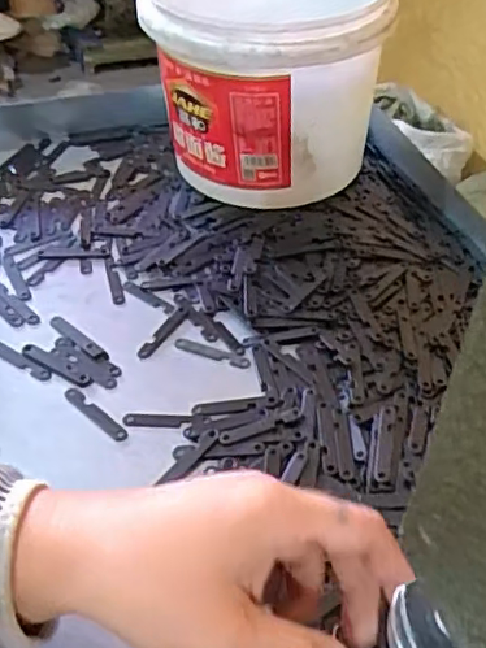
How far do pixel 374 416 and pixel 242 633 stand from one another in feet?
0.650

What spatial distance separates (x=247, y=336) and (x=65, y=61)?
210.0cm

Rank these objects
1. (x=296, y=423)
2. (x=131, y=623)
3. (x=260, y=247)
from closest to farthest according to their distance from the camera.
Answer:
(x=131, y=623), (x=296, y=423), (x=260, y=247)

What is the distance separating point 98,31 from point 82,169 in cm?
196.9

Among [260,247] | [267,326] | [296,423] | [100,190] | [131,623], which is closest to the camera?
[131,623]

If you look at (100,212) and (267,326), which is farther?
(100,212)

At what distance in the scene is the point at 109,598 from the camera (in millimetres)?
265

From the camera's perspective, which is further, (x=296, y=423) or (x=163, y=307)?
(x=163, y=307)

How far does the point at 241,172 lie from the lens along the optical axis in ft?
1.847

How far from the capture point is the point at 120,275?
1.758 ft

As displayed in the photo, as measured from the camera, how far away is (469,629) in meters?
0.114

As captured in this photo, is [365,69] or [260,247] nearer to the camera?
[365,69]

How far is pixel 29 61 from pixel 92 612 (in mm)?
2352

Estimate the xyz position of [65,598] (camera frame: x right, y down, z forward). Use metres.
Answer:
(-0.063, 0.098, 0.273)

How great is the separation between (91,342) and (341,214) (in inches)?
8.77

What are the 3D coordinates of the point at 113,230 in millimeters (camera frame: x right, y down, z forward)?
(-99, -72, 577)

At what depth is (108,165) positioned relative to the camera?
63.0 cm

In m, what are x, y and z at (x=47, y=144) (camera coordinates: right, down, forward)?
(-0.169, -0.156, 0.650)

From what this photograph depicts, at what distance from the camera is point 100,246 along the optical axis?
0.560 meters

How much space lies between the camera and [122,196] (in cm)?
60.8

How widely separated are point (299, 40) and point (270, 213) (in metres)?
0.147

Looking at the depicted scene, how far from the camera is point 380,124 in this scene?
64.0 cm

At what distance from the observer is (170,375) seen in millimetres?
473
